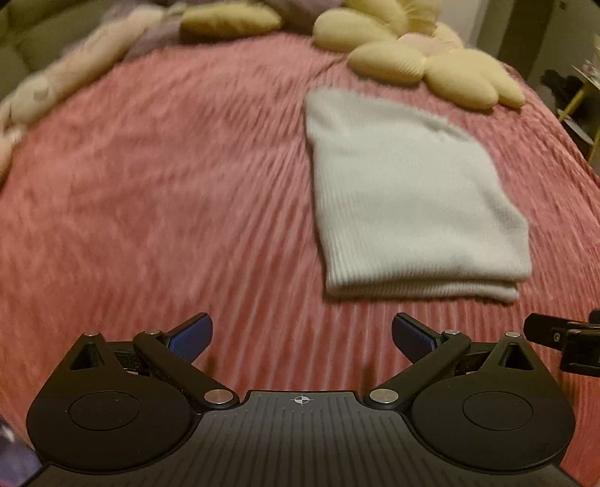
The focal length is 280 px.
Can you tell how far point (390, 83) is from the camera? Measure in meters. 0.441
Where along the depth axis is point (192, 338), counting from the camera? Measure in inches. 4.5
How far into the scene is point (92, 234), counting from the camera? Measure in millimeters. 239
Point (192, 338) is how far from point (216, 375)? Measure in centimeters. 7.9
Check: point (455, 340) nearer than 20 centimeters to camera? Yes
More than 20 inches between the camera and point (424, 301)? No
